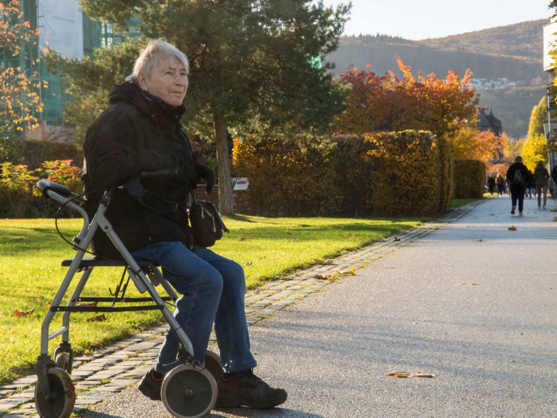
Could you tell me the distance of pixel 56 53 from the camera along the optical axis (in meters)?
25.7

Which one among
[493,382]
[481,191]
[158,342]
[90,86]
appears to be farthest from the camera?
[481,191]

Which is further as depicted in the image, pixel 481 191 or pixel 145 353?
pixel 481 191

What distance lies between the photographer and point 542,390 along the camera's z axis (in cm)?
482

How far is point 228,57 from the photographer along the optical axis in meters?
24.4

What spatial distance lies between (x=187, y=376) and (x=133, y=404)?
0.52 metres

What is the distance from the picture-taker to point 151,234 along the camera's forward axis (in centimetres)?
418

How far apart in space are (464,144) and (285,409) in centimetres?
6641

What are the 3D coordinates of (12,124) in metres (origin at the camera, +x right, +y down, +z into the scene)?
(-13.33, -4.24, 45.23)

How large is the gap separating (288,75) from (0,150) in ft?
42.3

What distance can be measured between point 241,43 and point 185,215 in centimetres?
2035

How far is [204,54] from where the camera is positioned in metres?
25.1

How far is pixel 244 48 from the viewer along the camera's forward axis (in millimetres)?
24284

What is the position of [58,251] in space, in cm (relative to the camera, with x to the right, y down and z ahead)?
(-349, 67, 1432)

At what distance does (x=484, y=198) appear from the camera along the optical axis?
5980 centimetres

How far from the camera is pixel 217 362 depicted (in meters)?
4.60

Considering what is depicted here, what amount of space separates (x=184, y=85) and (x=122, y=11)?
22.9 meters

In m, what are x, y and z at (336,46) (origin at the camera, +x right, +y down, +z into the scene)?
(1.73, -4.88, 27.08)

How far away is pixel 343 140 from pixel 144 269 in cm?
2388

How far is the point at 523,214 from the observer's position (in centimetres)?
2921

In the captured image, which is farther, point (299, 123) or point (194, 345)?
point (299, 123)

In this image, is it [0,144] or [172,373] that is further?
[0,144]

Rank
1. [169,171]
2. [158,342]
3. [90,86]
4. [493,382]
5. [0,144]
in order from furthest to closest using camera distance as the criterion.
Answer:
[0,144], [90,86], [158,342], [493,382], [169,171]
